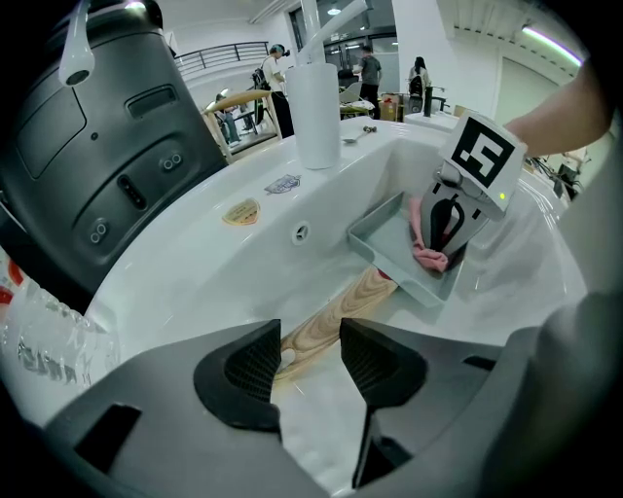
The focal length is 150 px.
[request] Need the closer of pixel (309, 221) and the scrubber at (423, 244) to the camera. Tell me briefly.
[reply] Going with pixel (309, 221).
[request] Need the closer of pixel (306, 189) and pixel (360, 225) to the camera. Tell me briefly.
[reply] Going with pixel (306, 189).
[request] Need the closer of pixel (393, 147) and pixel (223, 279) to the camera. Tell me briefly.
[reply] Going with pixel (223, 279).
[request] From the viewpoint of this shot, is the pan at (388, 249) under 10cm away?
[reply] No
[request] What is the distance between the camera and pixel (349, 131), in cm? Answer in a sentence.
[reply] It's roughly 24.6cm from the lens.
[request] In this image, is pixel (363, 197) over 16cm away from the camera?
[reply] Yes
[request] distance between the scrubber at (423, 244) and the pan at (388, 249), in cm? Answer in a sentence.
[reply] They're about 5.8cm apart.
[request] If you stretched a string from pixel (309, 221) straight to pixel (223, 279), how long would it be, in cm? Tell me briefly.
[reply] ~10.0cm
